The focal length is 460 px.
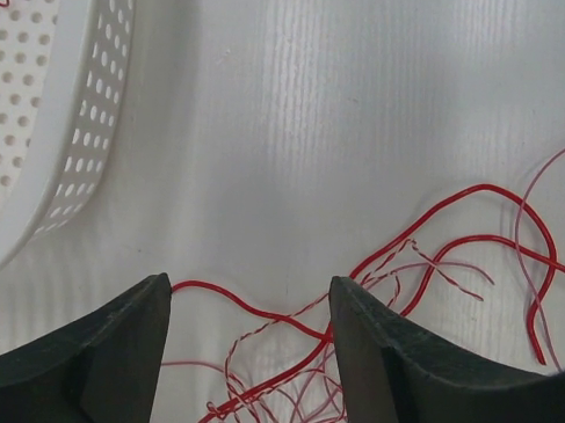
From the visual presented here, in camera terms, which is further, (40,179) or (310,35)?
(310,35)

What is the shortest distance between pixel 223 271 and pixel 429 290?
3.92 inches

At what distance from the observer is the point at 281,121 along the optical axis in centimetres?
22.3

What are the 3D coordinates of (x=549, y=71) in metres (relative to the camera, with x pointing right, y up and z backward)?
(0.121, 0.063, -0.212)

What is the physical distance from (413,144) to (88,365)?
0.178 m

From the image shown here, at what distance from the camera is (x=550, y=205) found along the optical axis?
21.1cm

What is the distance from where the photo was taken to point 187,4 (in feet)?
0.750

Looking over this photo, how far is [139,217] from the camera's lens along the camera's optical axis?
22.9 cm

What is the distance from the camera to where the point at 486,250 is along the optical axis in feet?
0.698

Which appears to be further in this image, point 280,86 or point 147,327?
point 280,86

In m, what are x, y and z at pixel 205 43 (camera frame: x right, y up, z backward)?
(-0.038, 0.083, -0.227)

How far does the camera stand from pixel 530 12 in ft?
0.700

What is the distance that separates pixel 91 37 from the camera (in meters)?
0.147

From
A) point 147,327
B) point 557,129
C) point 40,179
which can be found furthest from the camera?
point 557,129

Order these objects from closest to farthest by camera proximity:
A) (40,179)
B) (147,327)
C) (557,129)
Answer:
(147,327)
(40,179)
(557,129)

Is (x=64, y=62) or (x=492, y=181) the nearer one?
(x=64, y=62)

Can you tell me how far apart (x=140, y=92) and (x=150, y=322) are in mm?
146

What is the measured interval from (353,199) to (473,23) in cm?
9.8

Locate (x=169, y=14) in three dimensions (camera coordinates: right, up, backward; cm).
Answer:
(-5.6, 9.8, -22.9)

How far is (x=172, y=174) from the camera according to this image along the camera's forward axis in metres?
0.228

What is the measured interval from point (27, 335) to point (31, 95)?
12.6cm

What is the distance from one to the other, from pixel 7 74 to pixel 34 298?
0.388ft

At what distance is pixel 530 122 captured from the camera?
0.212 m
